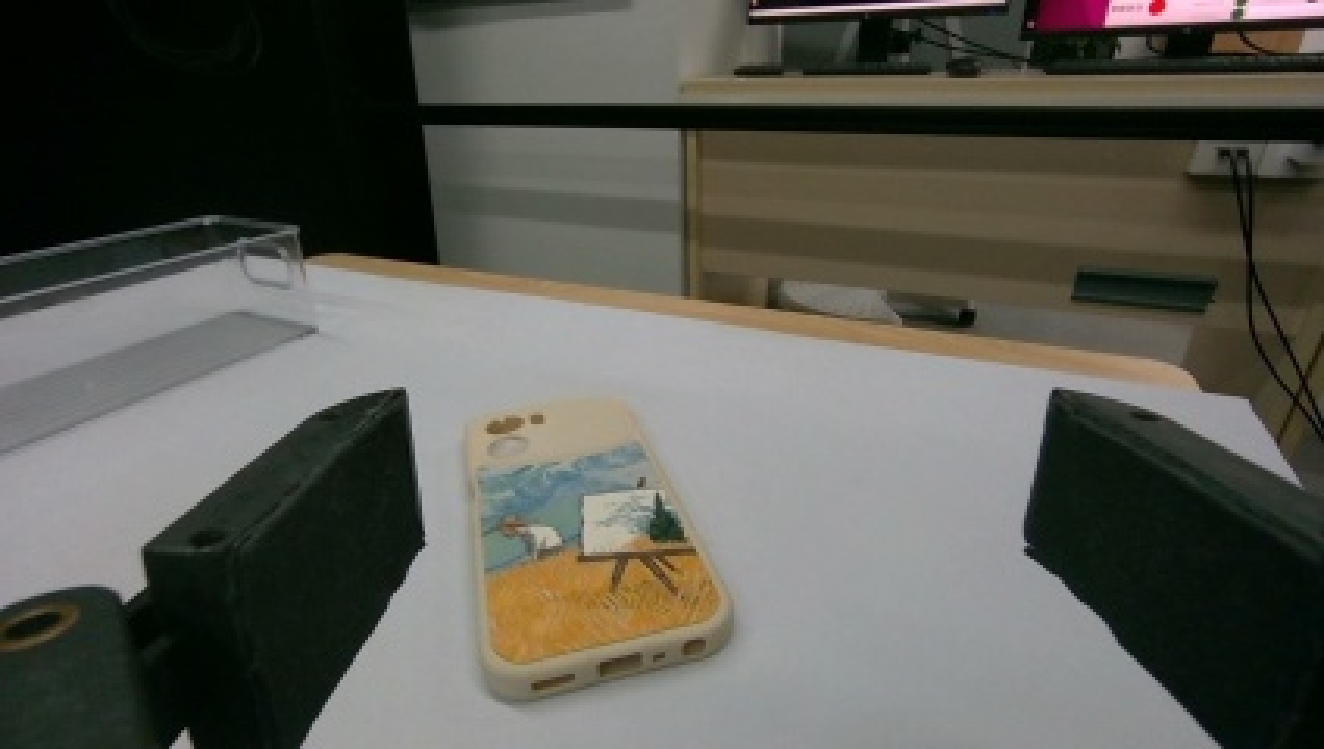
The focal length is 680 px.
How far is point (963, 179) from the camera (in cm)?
130.5
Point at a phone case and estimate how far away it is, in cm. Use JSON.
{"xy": [604, 600], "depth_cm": 22.0}
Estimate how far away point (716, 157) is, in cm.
150.7
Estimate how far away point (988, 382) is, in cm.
38.0
